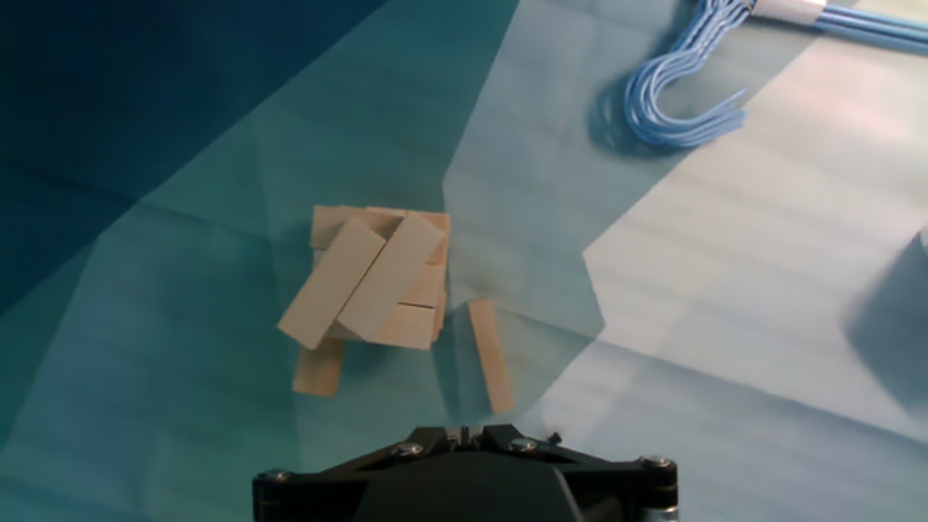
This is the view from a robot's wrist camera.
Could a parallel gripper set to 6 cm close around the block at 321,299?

Yes.

